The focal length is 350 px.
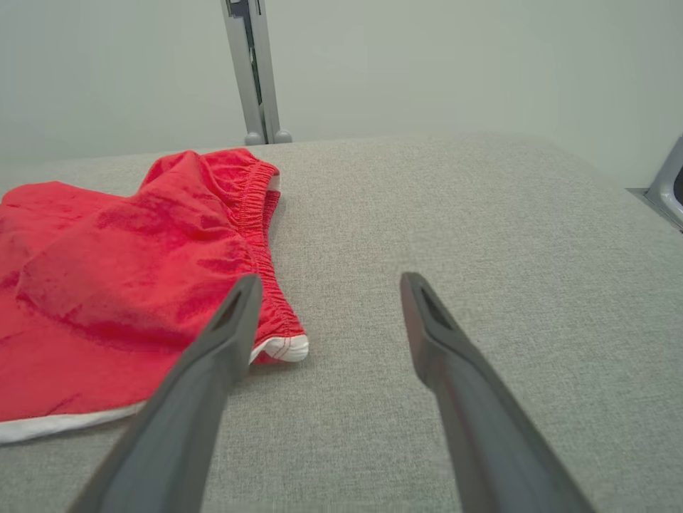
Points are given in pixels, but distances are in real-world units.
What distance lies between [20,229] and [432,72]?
770mm

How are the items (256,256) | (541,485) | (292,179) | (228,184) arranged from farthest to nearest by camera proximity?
(292,179) > (228,184) > (256,256) > (541,485)

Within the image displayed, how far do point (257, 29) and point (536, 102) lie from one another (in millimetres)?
627

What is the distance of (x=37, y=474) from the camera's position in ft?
0.569

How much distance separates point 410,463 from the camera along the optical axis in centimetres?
18.7

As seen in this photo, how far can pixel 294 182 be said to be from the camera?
37.2 centimetres

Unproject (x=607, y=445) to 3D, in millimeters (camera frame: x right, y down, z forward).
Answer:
(144, 102, 194)

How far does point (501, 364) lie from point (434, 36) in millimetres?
709

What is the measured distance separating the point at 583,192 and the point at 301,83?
59.2 centimetres

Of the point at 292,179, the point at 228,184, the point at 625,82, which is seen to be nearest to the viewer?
the point at 228,184

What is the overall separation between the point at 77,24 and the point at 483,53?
81.4 cm

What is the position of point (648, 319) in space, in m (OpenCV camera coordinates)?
(0.213, 0.044, 0.250)

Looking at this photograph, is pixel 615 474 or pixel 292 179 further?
pixel 292 179

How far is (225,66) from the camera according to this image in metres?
0.712

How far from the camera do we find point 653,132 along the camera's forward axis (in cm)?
86.0

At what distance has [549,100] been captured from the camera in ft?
2.639

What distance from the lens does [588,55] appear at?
0.746 m

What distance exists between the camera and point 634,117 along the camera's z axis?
0.835m

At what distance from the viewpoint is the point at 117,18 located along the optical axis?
63.0 centimetres

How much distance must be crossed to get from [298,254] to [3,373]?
214 millimetres

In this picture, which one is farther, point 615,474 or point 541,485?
point 615,474

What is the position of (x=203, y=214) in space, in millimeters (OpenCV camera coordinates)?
(-93, -28, 230)

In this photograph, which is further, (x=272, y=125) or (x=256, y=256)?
(x=272, y=125)
